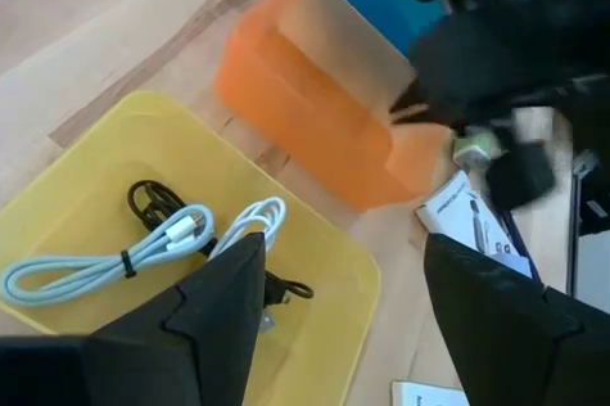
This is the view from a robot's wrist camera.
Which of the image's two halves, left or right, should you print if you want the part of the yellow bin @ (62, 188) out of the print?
right

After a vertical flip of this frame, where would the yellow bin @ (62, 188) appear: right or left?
left

